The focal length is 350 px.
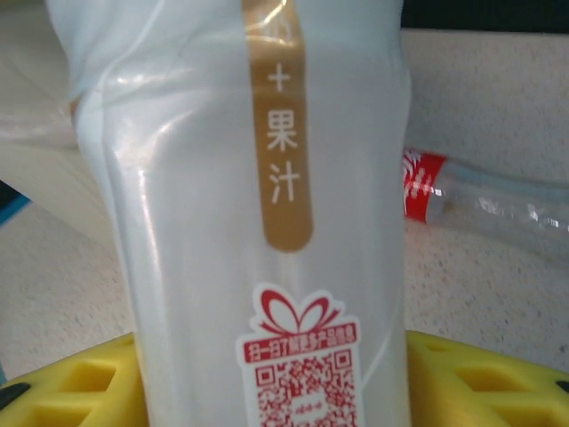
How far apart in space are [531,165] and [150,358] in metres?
0.379

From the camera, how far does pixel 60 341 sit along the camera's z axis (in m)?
0.378

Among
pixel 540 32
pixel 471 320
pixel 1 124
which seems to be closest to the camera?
pixel 1 124

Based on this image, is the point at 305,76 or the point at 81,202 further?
the point at 81,202

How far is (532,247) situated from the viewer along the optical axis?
28.1 cm

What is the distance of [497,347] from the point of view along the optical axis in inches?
9.71

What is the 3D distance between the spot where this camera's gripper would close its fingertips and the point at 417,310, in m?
0.218

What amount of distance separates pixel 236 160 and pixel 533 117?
1.367 ft

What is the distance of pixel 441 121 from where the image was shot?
1.312 ft

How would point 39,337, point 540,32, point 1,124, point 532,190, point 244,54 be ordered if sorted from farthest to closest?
point 540,32, point 39,337, point 532,190, point 1,124, point 244,54

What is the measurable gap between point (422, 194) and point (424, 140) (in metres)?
0.133

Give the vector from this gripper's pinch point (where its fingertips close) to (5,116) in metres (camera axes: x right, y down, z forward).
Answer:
(-0.186, -0.101, 0.135)

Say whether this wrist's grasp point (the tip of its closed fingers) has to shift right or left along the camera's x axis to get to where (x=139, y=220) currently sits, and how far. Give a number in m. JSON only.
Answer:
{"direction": "left", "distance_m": 0.026}

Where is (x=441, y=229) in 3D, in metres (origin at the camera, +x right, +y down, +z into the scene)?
(0.142, 0.012, 0.316)

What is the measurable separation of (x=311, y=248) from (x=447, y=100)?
1.420ft

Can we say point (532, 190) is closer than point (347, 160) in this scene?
No

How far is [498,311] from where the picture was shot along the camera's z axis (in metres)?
0.260

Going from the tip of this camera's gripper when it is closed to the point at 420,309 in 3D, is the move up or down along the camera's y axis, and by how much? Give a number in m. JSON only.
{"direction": "down", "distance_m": 0.040}

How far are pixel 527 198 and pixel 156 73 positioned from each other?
0.346 metres

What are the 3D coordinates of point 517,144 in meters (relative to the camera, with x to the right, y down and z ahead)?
(0.234, -0.073, 0.347)

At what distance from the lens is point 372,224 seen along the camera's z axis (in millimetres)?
62

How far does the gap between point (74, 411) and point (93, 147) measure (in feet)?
0.146

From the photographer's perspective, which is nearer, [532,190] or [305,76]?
[305,76]

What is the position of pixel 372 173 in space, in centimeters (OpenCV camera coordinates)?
(1.5, -0.8, 6.2)

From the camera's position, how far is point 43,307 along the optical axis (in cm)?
41.9

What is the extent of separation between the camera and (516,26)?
45.2 centimetres

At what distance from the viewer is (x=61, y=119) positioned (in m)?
0.236
